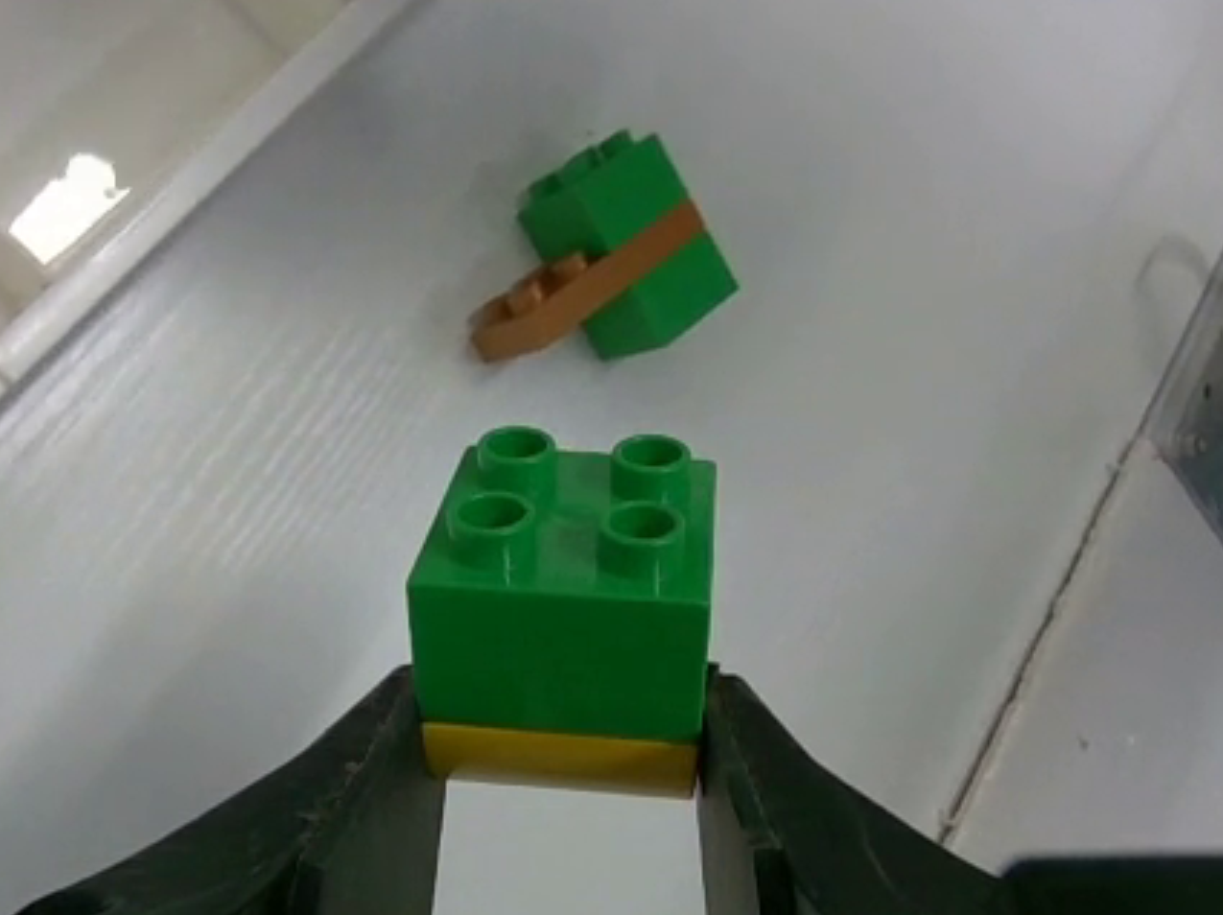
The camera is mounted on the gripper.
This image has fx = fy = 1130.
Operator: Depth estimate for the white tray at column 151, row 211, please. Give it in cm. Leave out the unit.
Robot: 20.0
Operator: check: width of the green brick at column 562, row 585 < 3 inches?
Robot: yes
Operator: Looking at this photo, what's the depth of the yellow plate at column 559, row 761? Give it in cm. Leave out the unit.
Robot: 12.9
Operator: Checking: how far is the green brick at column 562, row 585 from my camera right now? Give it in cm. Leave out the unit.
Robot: 11.6
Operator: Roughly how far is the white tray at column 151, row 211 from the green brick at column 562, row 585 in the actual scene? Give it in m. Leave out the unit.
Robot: 0.132
